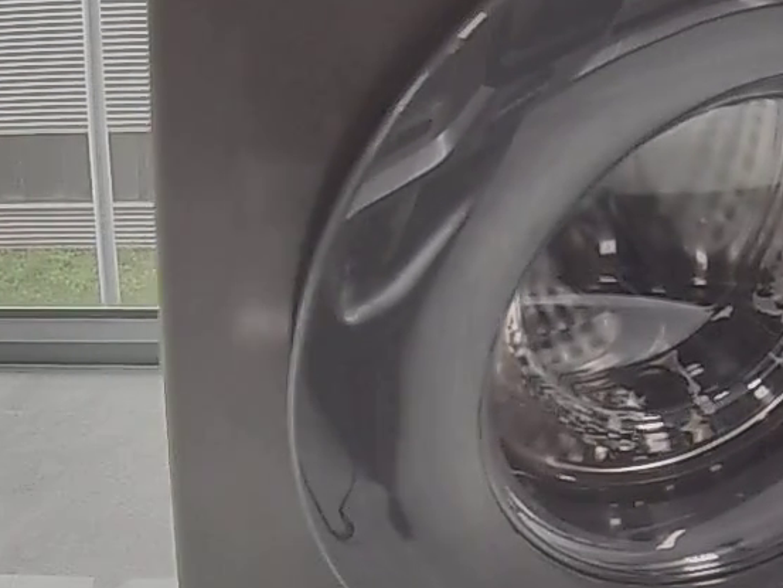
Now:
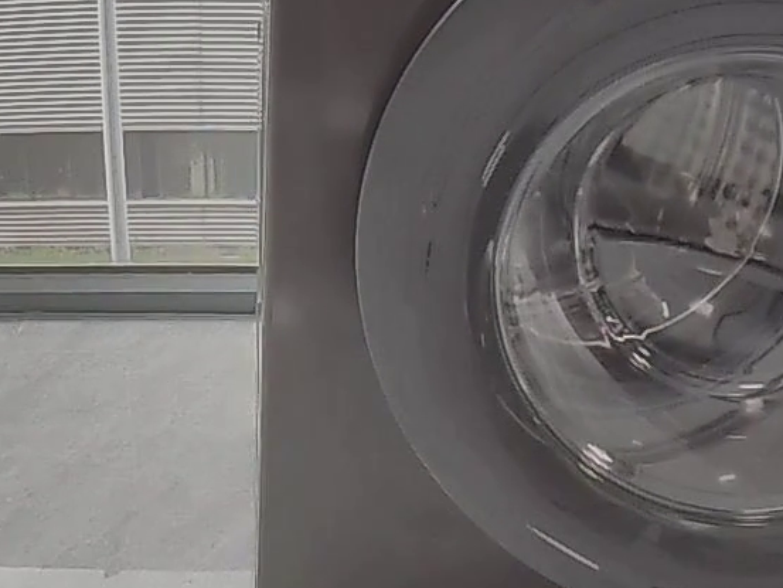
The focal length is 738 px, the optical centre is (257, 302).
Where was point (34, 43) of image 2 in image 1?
out of view
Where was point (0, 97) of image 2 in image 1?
out of view
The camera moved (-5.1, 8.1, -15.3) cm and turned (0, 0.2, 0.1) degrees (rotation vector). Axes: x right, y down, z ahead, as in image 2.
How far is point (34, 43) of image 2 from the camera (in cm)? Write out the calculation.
In image 1: out of view, so can't triangulate
Depth by eye: about 115.4 cm
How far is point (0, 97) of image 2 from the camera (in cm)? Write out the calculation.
In image 1: out of view, so can't triangulate
Depth by eye: about 119.5 cm
